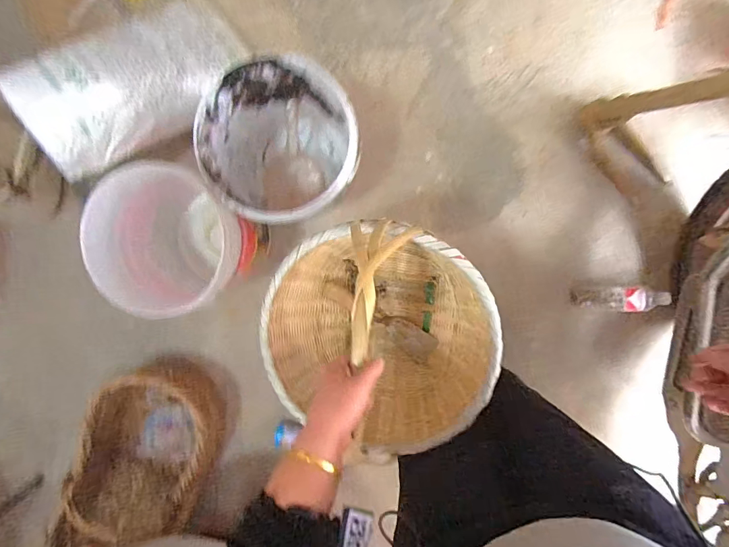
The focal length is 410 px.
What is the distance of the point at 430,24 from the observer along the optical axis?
3.274 feet

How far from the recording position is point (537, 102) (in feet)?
3.303

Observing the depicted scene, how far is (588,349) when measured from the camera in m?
1.054

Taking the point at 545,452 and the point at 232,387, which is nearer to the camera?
the point at 545,452

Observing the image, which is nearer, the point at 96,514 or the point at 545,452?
the point at 545,452

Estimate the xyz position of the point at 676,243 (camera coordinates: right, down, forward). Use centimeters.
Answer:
(75.6, -7.4, 101.2)

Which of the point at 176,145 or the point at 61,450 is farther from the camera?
the point at 61,450

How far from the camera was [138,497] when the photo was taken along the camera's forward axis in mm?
1147

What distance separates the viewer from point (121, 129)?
0.815m

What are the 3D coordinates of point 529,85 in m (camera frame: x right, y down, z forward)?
(0.408, -0.466, 1.002)

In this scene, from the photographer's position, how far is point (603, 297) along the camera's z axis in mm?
1039

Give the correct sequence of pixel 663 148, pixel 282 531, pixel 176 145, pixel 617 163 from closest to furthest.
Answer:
pixel 282 531 → pixel 176 145 → pixel 617 163 → pixel 663 148

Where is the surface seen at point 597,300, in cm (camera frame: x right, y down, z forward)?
(58.5, 6.6, 104.4)

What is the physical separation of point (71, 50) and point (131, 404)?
85.6 centimetres

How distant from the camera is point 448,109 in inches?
40.47

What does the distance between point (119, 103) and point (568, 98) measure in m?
1.022

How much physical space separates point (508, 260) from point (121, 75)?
98.6 cm

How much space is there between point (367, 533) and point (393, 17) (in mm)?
1081

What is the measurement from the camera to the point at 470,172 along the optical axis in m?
1.052

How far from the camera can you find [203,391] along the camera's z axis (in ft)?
3.663

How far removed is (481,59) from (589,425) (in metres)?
0.944

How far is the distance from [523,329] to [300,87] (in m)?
0.810

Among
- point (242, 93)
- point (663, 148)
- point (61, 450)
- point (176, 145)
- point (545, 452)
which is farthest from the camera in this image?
point (61, 450)
